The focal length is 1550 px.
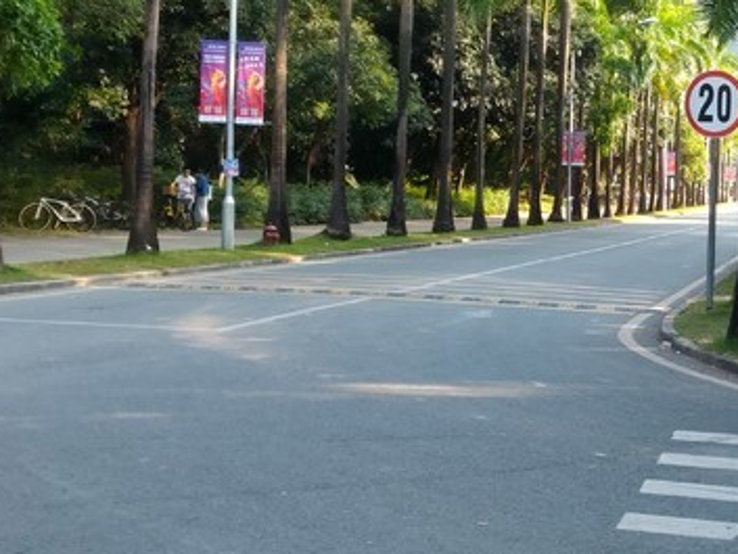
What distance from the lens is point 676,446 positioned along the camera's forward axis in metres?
10.0

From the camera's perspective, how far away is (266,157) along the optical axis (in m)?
55.3

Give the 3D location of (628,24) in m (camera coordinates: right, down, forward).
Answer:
(12.30, -12.06, 72.59)

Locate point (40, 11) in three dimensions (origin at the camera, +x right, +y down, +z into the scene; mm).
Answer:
(-6512, -5374, 32397)

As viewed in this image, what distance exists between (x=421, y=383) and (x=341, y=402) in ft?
4.15

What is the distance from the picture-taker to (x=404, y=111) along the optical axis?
138 feet

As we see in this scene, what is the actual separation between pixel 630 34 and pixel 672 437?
65.8 meters

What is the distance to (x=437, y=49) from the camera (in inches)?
2159

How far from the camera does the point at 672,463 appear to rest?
9.39 meters

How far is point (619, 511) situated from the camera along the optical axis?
26.4 ft

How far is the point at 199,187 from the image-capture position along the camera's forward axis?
4392cm

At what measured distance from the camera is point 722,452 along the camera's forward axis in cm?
980

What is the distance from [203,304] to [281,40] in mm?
16583

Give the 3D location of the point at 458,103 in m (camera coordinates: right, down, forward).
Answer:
(3.32, -6.39, 57.04)

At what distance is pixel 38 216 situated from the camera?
137ft
